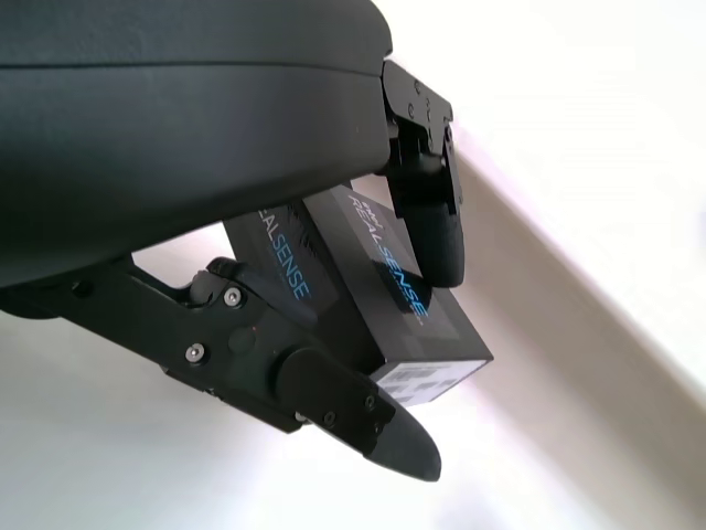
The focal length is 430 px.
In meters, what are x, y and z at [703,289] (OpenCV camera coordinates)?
(0.445, 0.036, 0.542)

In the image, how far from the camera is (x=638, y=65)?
523 millimetres

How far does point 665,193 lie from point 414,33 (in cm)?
37.0

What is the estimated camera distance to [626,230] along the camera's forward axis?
538mm

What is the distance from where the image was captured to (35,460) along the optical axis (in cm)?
15.4

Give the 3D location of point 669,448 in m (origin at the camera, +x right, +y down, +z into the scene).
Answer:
(0.398, 0.234, 0.537)

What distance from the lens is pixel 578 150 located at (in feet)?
1.746

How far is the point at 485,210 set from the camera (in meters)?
0.520

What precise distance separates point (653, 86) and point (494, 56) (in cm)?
19.8

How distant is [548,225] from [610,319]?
5.48 inches

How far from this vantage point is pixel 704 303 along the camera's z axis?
543 millimetres

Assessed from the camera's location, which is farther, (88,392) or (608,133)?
(608,133)

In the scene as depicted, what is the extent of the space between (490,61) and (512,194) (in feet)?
0.562

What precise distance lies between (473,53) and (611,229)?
277 mm

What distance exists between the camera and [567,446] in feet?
1.759

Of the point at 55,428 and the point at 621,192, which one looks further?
the point at 621,192

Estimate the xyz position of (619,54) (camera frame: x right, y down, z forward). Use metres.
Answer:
(0.327, -0.252, 0.523)

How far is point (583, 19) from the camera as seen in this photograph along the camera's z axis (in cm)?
52.1

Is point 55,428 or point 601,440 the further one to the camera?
point 601,440

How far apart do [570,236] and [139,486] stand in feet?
1.645

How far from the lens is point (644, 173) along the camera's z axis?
0.532m
